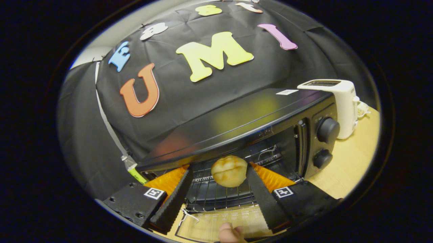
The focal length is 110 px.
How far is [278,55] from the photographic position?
40.2 cm

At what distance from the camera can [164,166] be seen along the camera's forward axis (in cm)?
11.5

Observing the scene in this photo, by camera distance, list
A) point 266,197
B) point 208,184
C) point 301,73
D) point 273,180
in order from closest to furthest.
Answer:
point 266,197 < point 273,180 < point 208,184 < point 301,73

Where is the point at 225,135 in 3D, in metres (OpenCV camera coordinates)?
(0.006, 0.011, 0.108)

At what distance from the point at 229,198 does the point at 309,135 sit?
0.198 metres

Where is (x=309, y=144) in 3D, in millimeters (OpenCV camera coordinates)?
(105, 25, 95)

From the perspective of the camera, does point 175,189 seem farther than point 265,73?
No

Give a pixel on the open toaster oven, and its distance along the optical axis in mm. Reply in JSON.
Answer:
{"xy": [243, 118], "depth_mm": 131}

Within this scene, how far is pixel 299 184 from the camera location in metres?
0.064

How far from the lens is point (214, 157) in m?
0.103

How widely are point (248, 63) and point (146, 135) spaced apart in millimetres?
692

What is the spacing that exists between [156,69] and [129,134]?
485 mm

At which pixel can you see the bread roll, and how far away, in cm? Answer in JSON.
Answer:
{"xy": [229, 171], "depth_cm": 15.4}

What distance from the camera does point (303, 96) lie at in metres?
0.105

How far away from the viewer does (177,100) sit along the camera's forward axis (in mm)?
494

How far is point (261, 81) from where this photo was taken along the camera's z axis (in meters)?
0.442

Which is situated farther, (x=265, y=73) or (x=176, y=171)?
(x=265, y=73)

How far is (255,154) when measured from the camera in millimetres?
256

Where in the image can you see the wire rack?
(216, 194)

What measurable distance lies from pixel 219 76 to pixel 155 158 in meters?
0.468
